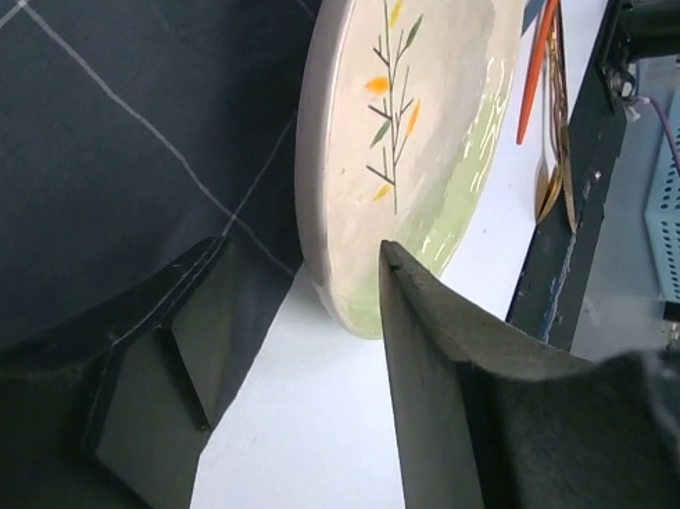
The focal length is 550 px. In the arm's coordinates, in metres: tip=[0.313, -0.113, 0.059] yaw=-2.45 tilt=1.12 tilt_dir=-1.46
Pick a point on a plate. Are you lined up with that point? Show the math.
Plate: pixel (417, 33)
Going straight down, the gripper lands at: (194, 231)
Gap right in the image: about 0.064 m
Gap up in the image: about 0.071 m
Image right, in the arm's axes = (cos(yaw), sin(yaw)) = (cos(-2.45), sin(-2.45)) = (-0.770, -0.638)
Image up, in the arm's axes = (-sin(yaw), cos(yaw)) = (0.638, -0.770)
Move = gap right * image right + gap up * image up = 0.064 * (-0.770, -0.638) + 0.071 * (0.638, -0.770) = (-0.004, -0.096) m
Goal = tip + move = (0.313, -0.113) + (-0.004, -0.096) = (0.309, -0.209) m
Distance to move = sqrt((-0.004)^2 + (-0.096)^2) = 0.096 m
Lined up (within 0.02 m)? 0.096 >= 0.02, so no
